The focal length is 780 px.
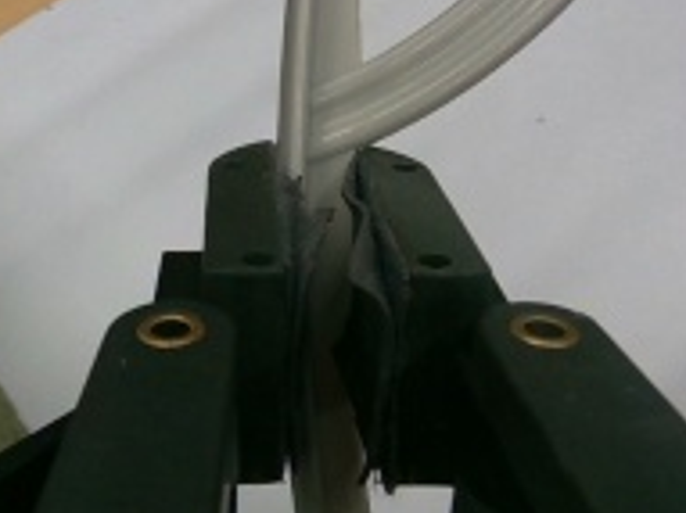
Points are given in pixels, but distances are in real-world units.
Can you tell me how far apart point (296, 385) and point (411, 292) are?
0.068ft

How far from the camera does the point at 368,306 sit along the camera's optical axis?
9.0 cm

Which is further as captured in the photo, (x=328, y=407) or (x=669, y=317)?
(x=669, y=317)

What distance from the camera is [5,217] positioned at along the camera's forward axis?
1.084 feet

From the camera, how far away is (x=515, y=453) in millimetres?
69

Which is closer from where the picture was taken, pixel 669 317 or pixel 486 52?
pixel 486 52

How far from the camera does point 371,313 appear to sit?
3.50 inches

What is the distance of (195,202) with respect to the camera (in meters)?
0.33

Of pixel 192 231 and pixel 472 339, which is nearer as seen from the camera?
pixel 472 339

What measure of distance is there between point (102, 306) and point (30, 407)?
0.05m

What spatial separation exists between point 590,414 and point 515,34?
0.05m

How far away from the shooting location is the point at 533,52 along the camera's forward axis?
0.38 meters

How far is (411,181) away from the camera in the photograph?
10.2cm

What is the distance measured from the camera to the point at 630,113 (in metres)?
0.36

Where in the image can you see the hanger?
(436, 44)

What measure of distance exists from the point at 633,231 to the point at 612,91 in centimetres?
7.6

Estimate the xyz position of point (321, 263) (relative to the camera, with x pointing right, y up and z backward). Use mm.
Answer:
(-3, -1, -98)

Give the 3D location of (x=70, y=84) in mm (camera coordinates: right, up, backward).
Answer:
(-134, 85, -371)
